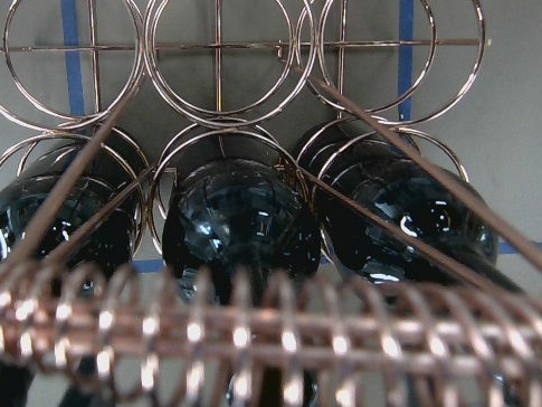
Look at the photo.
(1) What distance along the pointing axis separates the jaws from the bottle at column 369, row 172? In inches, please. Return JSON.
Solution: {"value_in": 3.7}
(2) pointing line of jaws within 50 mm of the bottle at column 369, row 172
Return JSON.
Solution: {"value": false}
